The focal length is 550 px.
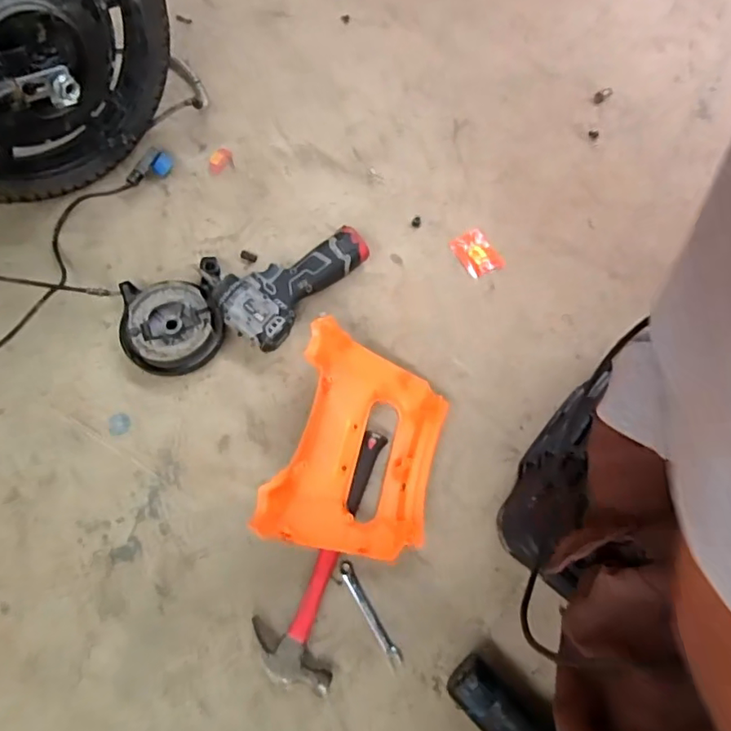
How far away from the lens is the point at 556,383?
701mm

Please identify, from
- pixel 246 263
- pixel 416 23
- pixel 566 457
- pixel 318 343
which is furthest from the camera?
pixel 416 23

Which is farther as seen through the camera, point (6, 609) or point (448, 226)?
point (448, 226)

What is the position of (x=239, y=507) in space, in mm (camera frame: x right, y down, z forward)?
(-145, 163, 641)

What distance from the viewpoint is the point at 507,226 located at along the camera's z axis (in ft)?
2.585

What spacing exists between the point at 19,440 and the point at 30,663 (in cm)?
24.3

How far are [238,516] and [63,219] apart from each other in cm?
47.1

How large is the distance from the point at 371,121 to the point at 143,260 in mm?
389

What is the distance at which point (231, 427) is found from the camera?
674mm

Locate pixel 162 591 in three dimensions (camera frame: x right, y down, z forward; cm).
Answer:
(-22.3, 24.8, 61.0)

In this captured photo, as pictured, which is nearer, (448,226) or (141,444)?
(141,444)

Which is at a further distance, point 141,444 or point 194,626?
point 141,444

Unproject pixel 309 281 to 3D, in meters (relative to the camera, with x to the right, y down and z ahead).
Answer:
(-0.071, -0.106, 0.701)

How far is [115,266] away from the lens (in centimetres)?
74.2

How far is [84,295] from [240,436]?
0.901 ft

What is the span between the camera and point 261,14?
0.912 meters

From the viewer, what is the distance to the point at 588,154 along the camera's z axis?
839mm

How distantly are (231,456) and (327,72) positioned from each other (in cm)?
62.5

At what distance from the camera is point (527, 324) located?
73.4 centimetres

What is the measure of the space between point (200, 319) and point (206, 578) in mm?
302

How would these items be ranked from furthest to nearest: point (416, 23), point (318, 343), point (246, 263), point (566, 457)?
point (416, 23)
point (246, 263)
point (318, 343)
point (566, 457)

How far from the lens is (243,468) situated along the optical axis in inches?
25.79

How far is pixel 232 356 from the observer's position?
70.2 cm
